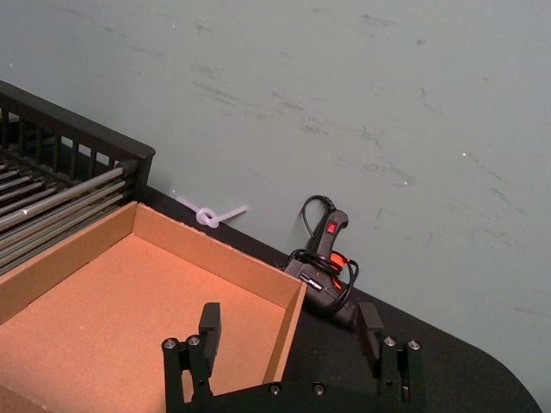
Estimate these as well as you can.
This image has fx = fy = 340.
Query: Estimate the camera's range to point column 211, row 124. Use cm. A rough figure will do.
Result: 41cm
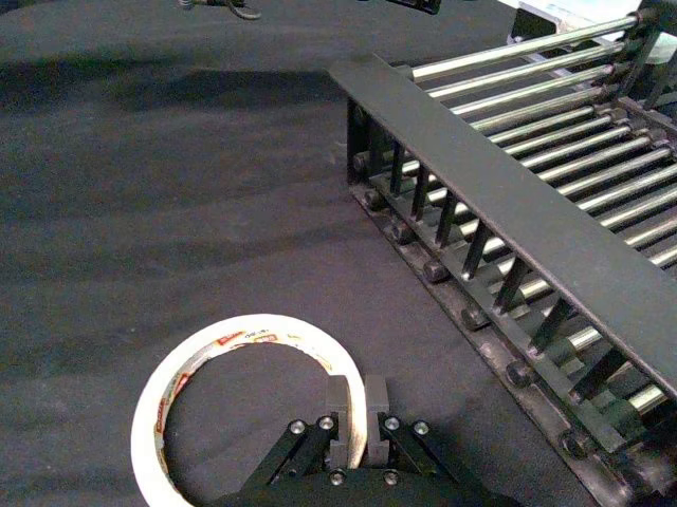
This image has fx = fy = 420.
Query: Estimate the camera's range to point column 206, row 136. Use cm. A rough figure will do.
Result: 33cm
